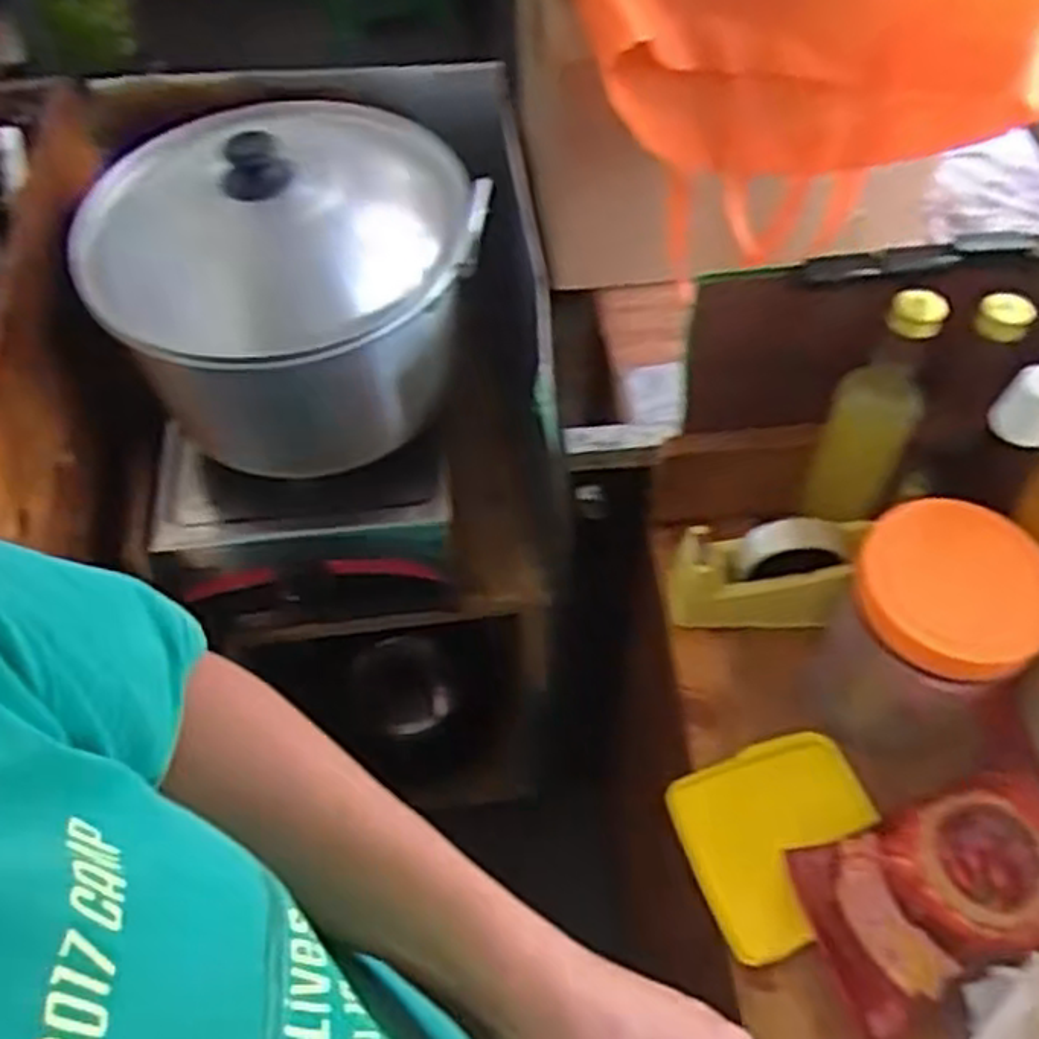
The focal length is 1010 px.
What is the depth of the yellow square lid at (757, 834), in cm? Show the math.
Opposite edges: (728, 757), (815, 941)
True span ≈ 14.9 cm
Apparent span = √((815 − 728)² + (941 − 757)²) = 204 px
Distance = focal length × true span ÷ apparent span = 1010 × 14.9 ÷ 204 = 73.8 cm
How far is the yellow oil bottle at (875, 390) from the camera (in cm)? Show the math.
Opposite edges: (932, 291), (823, 519)
True span ≈ 18.6 cm
Apparent span = √((932 − 823)² + (519 − 291)²) = 253 px
Distance = focal length × true span ÷ apparent span = 1010 × 18.6 ÷ 253 = 74.3 cm
